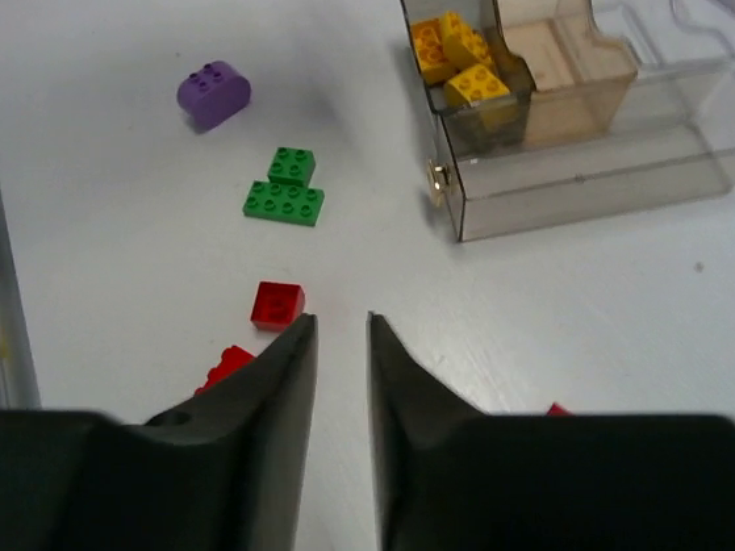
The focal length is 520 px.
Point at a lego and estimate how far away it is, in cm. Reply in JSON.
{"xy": [214, 92], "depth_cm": 46.7}
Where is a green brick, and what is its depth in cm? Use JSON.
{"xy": [276, 203], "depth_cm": 43.4}
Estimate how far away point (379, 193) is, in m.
0.44
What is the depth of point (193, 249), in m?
0.43
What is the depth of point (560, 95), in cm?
38.7
